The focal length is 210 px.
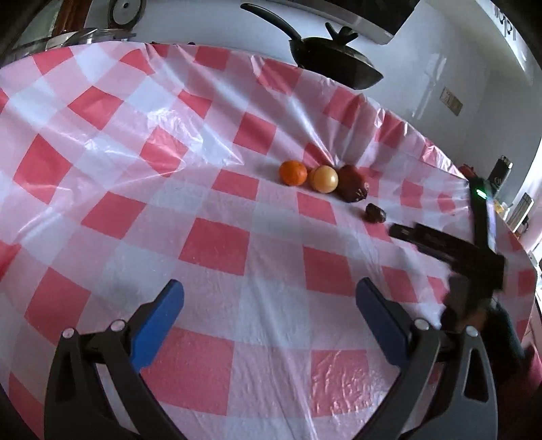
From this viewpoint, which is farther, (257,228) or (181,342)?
(257,228)

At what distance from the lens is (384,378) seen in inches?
4.88

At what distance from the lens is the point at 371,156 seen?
33.2cm

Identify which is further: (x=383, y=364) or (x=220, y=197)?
(x=220, y=197)

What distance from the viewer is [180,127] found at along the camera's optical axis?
0.23 meters

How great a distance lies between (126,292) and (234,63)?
0.32 m

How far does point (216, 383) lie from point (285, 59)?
3.208ft

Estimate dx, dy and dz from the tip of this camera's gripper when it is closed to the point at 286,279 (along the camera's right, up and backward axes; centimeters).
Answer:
(1.4, -1.5, -5.0)

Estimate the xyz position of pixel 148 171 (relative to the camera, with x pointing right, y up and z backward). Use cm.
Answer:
(-14.5, 6.2, -21.3)

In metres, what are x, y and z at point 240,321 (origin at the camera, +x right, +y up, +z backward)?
(-0.021, -0.071, -0.139)

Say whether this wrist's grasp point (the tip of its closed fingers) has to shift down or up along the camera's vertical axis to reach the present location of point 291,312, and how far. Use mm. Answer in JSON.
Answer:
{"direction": "down", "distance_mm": 37}

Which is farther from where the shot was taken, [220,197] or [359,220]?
[359,220]

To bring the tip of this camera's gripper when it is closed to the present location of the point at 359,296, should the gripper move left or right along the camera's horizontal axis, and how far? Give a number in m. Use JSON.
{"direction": "right", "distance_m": 0.050}

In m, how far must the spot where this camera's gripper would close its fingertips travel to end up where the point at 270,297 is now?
0.04

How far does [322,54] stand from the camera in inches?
15.32

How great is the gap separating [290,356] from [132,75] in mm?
349

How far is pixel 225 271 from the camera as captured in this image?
0.546ft

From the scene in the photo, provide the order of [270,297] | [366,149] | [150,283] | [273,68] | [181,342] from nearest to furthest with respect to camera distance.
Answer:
[181,342], [150,283], [270,297], [273,68], [366,149]

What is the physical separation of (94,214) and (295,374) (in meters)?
0.23

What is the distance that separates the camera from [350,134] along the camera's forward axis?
304 mm

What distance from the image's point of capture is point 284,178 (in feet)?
0.99

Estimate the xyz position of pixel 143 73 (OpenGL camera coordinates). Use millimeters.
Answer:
(-169, 200, -184)

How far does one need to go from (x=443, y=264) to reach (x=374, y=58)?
0.99m

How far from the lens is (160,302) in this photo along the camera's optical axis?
0.08 meters

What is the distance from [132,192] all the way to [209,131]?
0.14m

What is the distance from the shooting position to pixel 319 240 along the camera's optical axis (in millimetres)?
237

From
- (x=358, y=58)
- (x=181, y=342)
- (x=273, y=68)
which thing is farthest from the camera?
(x=358, y=58)
